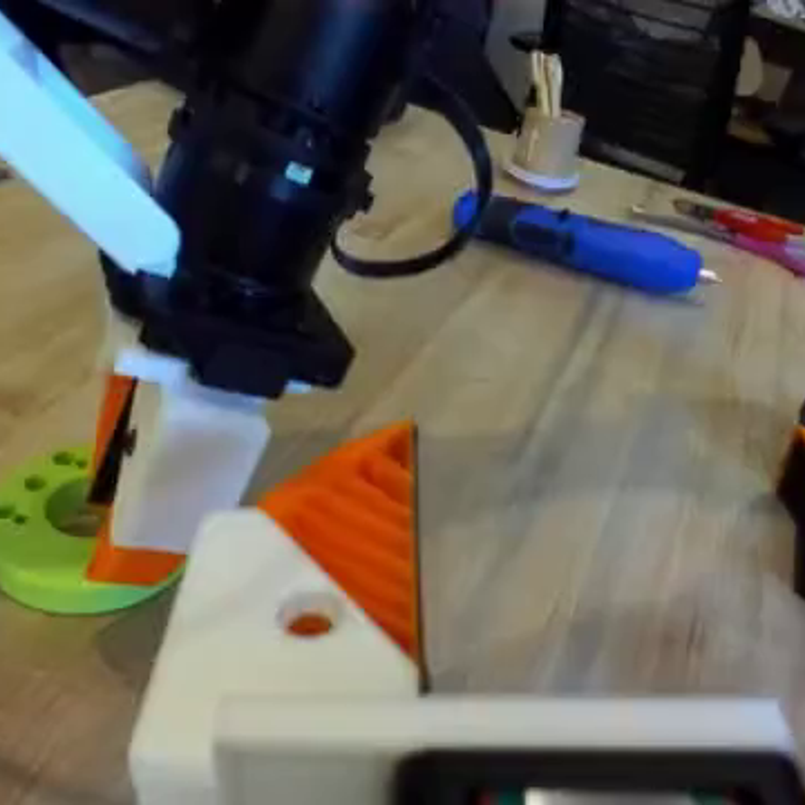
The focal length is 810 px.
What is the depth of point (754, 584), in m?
0.411
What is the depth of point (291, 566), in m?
0.161
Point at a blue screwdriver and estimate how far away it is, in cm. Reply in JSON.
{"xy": [629, 256], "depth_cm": 64.3}
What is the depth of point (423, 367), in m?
0.518
